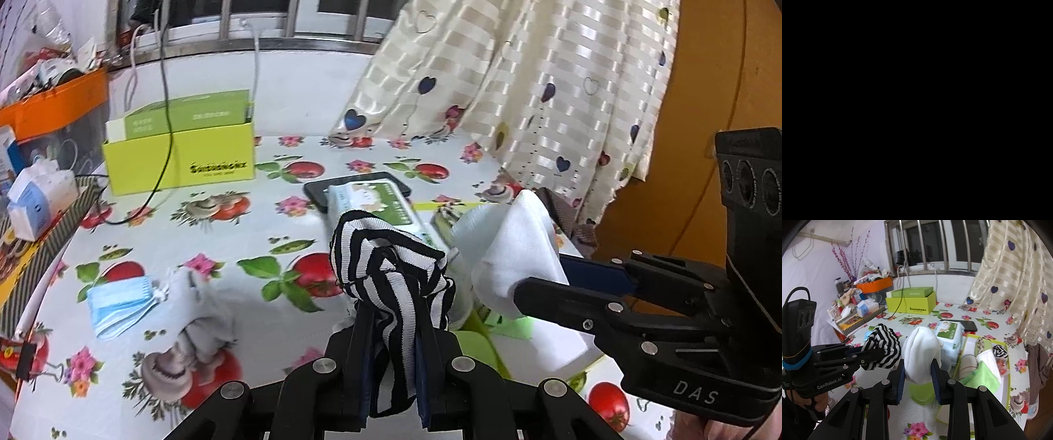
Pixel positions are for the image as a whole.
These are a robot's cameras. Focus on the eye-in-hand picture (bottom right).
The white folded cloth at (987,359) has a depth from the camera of 0.205 m.
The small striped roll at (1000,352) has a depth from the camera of 0.239 m.
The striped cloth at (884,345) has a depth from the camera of 0.149 m.
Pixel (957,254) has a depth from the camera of 0.468 m.
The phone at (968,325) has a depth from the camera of 0.408 m.
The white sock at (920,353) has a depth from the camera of 0.109 m.
